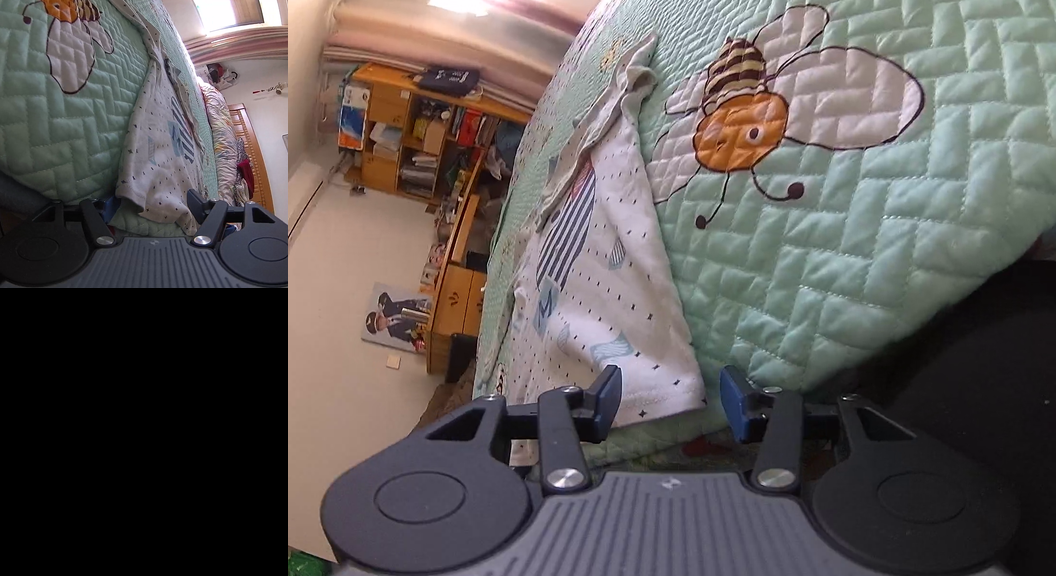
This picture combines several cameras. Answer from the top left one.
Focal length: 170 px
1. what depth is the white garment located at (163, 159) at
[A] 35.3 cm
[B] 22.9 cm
B
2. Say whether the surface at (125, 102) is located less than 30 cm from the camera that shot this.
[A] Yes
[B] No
A
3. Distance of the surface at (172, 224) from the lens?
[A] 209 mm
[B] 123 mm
A
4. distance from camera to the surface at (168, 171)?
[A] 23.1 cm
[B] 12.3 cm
A
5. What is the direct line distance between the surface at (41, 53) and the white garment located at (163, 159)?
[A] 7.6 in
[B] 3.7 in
A
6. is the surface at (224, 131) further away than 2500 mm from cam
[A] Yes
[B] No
B
